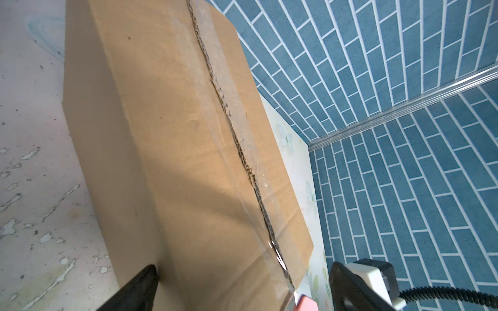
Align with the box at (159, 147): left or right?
left
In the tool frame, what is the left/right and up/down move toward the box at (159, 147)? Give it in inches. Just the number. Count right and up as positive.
-1.6, 2.3
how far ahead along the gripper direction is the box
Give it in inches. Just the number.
0.9
